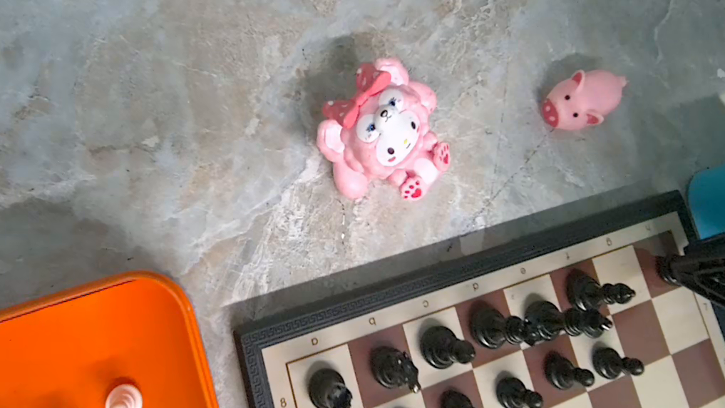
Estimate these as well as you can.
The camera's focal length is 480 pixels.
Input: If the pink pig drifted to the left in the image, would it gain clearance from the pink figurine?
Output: no
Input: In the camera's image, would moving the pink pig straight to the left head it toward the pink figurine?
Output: yes
